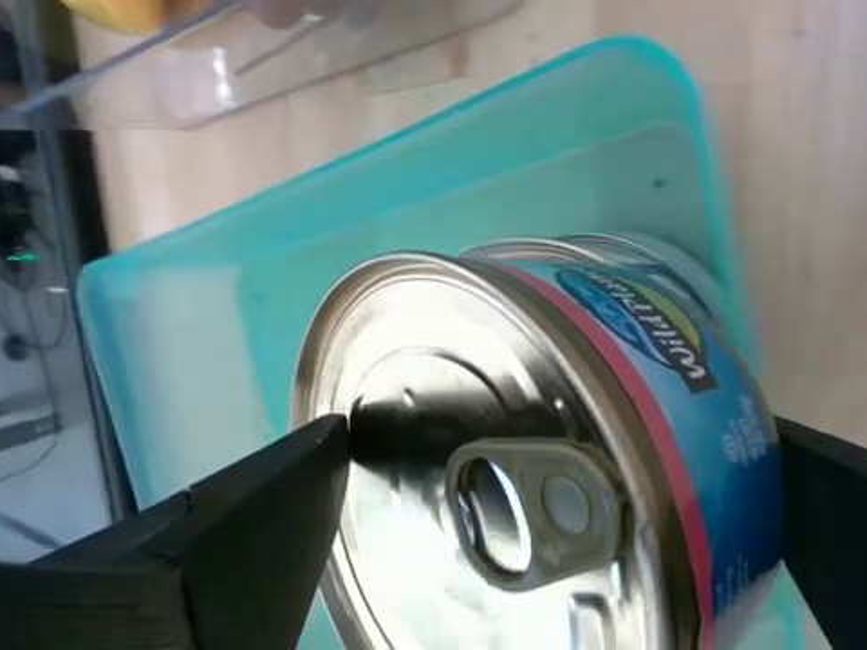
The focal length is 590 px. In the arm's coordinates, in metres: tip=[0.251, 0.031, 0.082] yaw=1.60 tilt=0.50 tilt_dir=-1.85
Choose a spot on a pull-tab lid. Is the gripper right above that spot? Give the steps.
Pull-tab lid: at (540, 472)
Where the gripper would land: (546, 433)
Error right in the image ≈ 0.009 m
Error up in the image ≈ 0.004 m
Image right, in the arm's axes = (cos(yaw), sin(yaw)) = (cos(1.60), sin(1.60)) = (-0.029, 1.000)
Image up, in the arm's axes = (-sin(yaw), cos(yaw)) = (-1.000, -0.029)
Move = error right × image right + error up × image up = 0.009 × (-0.029, 1.000) + 0.004 × (-1.000, -0.029) = (-0.004, 0.009) m
Target = tip + move = (0.251, 0.031) + (-0.004, 0.009) = (0.247, 0.040) m
Distance to move = √((-0.004)² + 0.009²) = 0.010 m
Lined up (within 0.02 m)? 0.010 < 0.02, so yes
